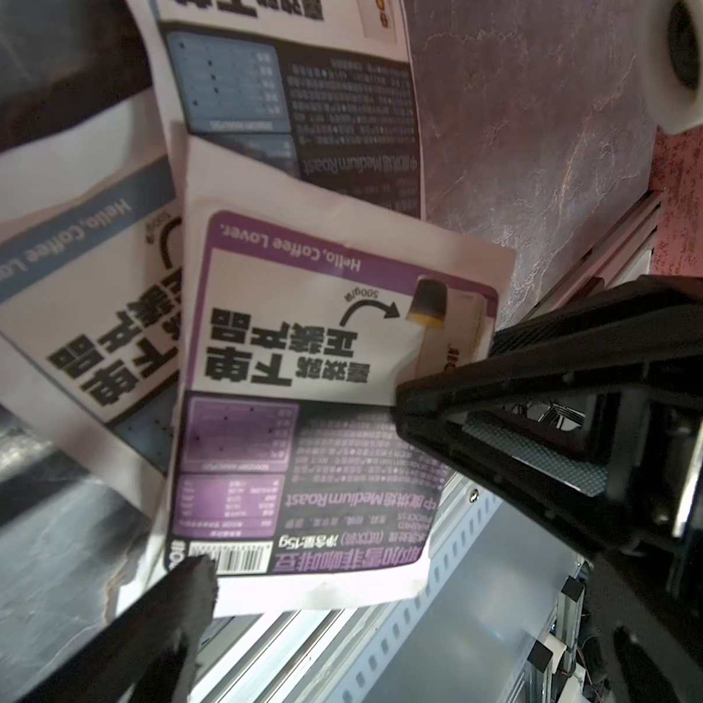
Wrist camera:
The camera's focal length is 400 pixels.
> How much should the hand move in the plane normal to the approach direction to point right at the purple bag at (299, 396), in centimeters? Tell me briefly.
It's 3 cm to the left and 3 cm up.
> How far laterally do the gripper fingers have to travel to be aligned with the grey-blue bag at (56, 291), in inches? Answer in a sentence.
Seen from the wrist camera, the grey-blue bag at (56, 291) is offset from the fingertips by 3 in to the left.
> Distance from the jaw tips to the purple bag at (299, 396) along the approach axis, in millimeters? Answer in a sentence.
Projected onto the approach axis, the distance from the fingertips to the purple bag at (299, 396) comes to 28 mm.
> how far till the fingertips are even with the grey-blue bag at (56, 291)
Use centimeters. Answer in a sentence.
In the gripper's forward direction, the gap from the tips to the grey-blue bag at (56, 291) measures 2 cm.
